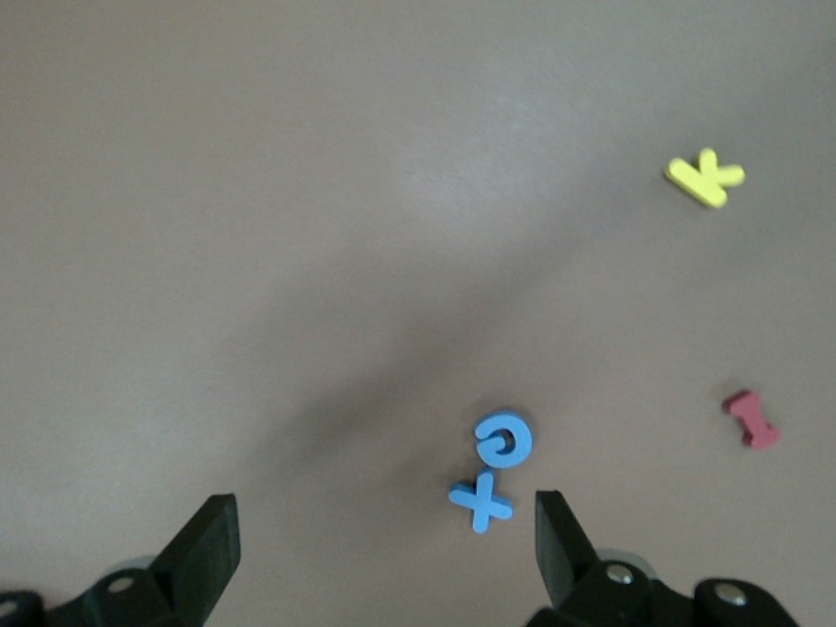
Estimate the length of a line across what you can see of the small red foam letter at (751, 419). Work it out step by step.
Actual size ≈ 3.4 cm
Opposite edges: (736, 395), (768, 447)
Size in pixels = √((768 - 736)² + (447 - 395)²) = 61 px
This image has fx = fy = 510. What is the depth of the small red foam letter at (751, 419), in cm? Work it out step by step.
Depth = focal length × actual size / size in pixels = 510 × 3.4 / 61 = 28.4 cm
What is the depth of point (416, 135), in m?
0.270
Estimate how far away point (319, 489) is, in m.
0.306
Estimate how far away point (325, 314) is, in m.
0.288
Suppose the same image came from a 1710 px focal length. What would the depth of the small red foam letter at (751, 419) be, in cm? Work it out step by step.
Depth = focal length × actual size / size in pixels = 1710 × 3.4 / 61 = 95.3 cm
